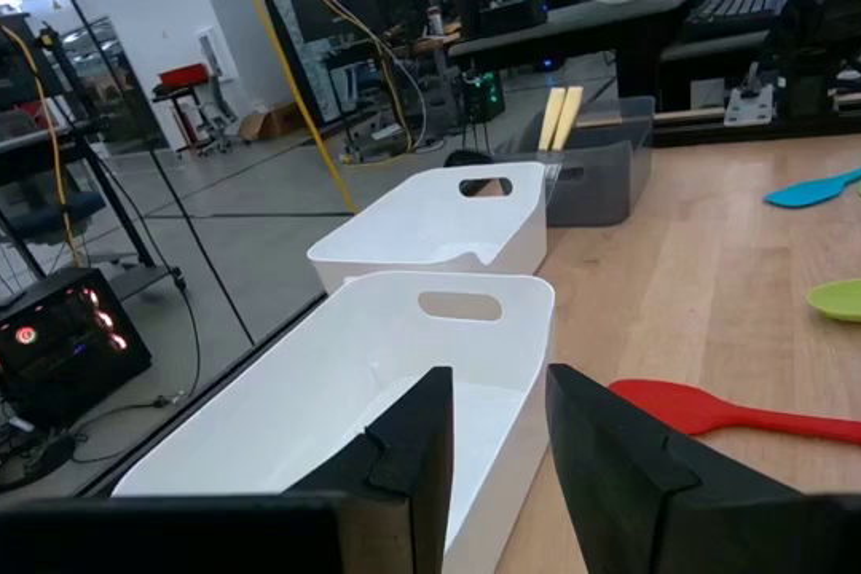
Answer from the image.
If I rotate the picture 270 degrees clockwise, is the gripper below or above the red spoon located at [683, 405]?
below
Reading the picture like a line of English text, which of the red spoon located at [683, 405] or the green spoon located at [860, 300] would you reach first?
the red spoon
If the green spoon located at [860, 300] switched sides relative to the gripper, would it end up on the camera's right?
no
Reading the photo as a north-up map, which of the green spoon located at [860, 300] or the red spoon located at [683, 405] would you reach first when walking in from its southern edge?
the red spoon
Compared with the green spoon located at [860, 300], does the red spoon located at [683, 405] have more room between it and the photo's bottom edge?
no
